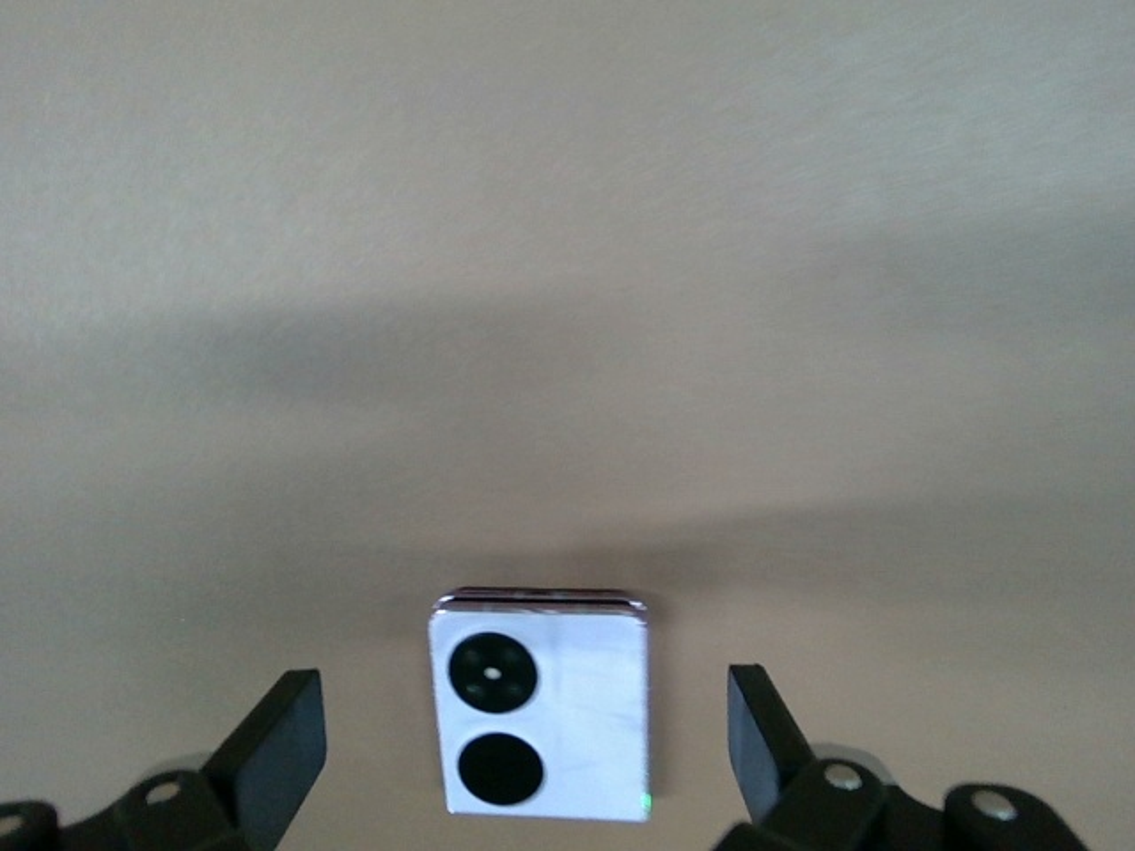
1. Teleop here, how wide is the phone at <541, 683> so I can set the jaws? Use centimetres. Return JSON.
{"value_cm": 7.2}
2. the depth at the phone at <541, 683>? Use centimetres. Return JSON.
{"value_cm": 22.9}
